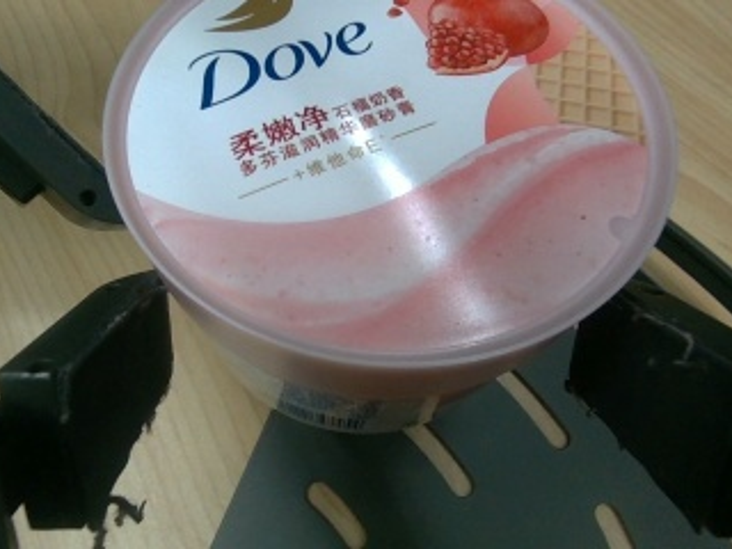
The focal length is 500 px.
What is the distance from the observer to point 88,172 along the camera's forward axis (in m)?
0.088

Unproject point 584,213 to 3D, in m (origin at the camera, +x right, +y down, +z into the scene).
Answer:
(0.030, -0.008, 0.071)

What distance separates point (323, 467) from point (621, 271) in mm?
135

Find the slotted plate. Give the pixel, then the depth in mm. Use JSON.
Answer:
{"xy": [456, 481], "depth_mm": 176}

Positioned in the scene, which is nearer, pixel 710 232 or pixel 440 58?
pixel 440 58

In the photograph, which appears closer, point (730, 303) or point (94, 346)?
point (94, 346)

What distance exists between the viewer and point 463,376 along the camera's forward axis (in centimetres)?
6.6

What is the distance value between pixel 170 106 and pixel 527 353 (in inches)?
2.48

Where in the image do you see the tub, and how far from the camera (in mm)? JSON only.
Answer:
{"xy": [387, 195], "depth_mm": 70}

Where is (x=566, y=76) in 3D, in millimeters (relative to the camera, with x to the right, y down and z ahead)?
(31, -31, 80)

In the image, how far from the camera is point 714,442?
0.067 meters

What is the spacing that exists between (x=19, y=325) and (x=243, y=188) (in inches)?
6.85

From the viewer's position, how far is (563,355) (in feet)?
0.660

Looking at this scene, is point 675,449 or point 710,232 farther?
point 710,232

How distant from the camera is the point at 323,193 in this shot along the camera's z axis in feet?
0.226

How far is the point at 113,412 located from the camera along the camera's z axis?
0.066 m

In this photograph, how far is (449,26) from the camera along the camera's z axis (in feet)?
0.272

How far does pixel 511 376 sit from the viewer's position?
0.641ft
